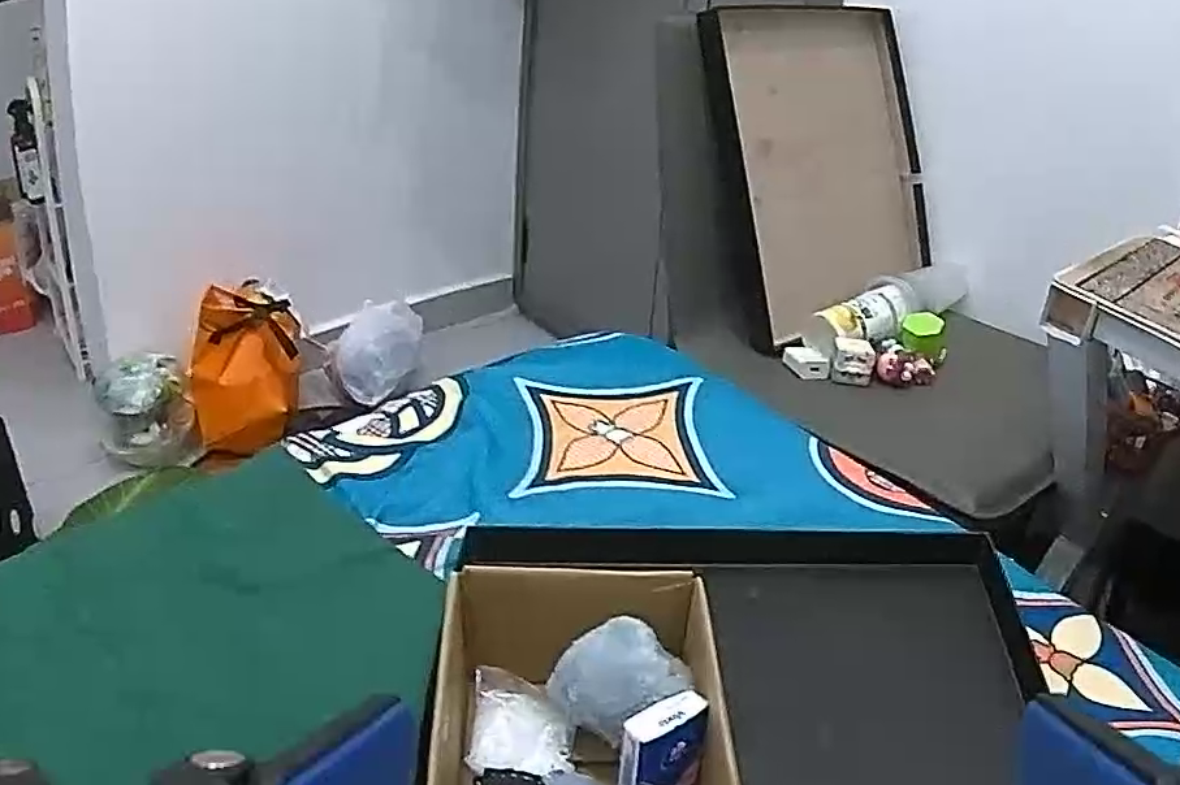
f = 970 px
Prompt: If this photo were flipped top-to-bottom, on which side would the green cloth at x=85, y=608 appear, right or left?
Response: left

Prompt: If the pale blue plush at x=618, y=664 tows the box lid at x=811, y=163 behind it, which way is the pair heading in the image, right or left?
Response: left

